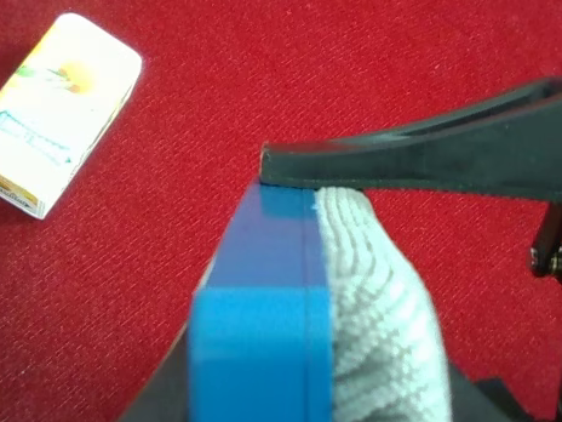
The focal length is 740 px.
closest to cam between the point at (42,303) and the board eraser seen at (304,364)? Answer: The board eraser seen at (304,364)
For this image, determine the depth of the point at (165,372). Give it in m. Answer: 0.097 m
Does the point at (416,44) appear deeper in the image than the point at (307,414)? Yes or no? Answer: Yes
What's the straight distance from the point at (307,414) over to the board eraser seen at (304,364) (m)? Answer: 0.005 m
